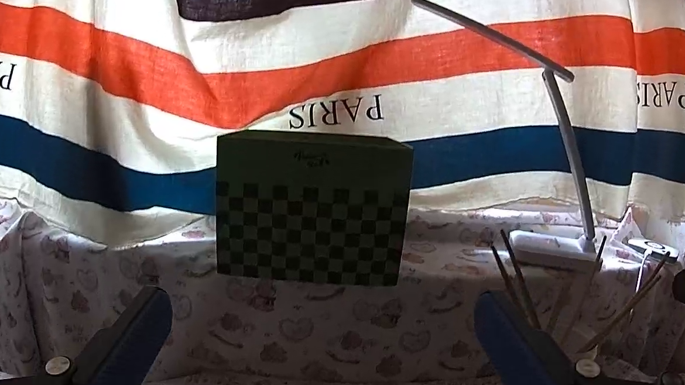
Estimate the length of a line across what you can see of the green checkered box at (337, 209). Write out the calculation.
Physical size: about 17.0 cm
Edges: (215, 201), (407, 214)
Size in the image = sqrt((407 - 215)^2 + (214 - 201)^2) = 192 px
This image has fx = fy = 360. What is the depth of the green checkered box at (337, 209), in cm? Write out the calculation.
Depth = focal length * physical size / size in the image = 360 * 17.0 / 192 = 31.9 cm
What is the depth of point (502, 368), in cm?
8.2
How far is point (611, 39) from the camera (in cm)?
29.2
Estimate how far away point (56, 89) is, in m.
0.310
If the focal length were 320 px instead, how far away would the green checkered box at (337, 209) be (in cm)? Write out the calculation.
Depth = focal length * physical size / size in the image = 320 * 17.0 / 192 = 28.3 cm
